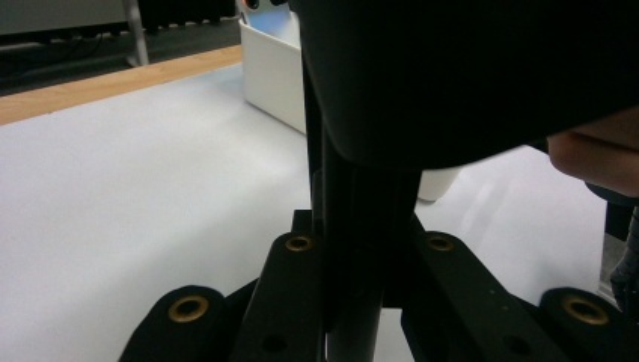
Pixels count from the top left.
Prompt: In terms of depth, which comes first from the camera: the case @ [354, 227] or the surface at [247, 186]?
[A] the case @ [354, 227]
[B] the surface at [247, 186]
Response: A

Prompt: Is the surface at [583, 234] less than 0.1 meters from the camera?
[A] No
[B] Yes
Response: A

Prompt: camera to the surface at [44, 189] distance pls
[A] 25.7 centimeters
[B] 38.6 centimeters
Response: A

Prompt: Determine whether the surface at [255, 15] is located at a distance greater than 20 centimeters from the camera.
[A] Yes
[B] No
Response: A

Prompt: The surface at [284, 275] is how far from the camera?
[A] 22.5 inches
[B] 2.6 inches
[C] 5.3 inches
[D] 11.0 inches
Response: B

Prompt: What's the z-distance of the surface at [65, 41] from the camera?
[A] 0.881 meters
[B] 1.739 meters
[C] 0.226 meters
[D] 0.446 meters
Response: B

